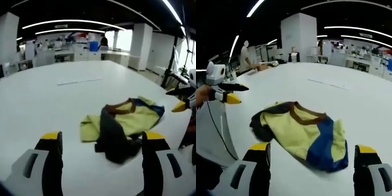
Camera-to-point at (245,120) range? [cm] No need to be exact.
The point at (245,120) sits about 33 cm away.
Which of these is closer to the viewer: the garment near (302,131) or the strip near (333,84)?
The garment is closer to the camera.
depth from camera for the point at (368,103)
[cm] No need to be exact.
Close to 29 cm.
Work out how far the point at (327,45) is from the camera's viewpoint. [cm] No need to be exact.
That's 204 cm.
